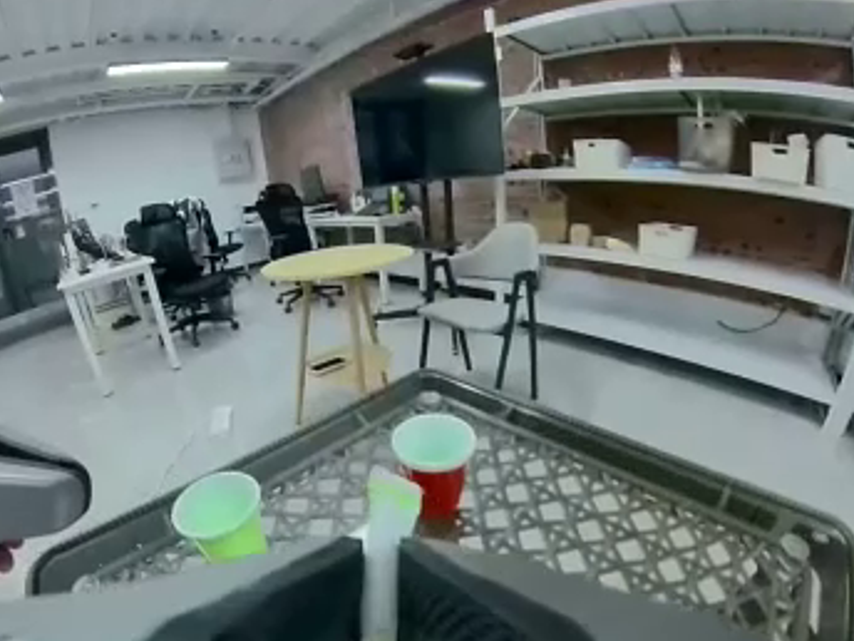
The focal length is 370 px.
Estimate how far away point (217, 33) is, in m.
3.018
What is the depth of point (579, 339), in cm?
225.6
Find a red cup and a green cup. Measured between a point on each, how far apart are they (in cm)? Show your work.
Red cup: pixel (433, 445), depth ≈ 34.1 cm
Green cup: pixel (217, 513), depth ≈ 31.1 cm
Difference across the image ≈ 20.6 cm
Depth difference = 34.1 - 31.1 = 3.0 cm
Straight-line distance = √(difference across the image² + depth difference²) = √(20.6² + 3.0²) = 20.8 cm
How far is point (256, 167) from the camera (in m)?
5.365
